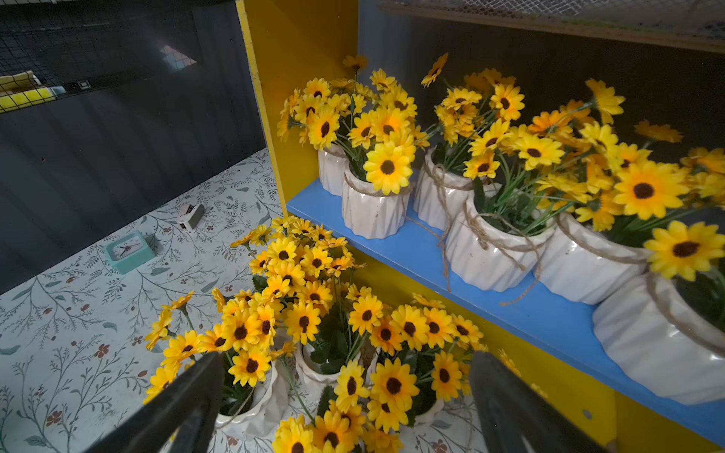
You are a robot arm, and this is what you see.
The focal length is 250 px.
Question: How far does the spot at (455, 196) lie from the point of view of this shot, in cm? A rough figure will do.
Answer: It's 31cm away.

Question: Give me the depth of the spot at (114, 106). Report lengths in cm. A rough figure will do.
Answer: That's 53cm.

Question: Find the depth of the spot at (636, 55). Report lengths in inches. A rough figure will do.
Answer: Its depth is about 14in.

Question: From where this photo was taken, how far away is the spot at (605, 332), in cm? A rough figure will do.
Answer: I'd estimate 25cm.

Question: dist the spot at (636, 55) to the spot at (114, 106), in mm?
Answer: About 902mm.

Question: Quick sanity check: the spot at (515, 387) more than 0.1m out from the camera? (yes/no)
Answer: no

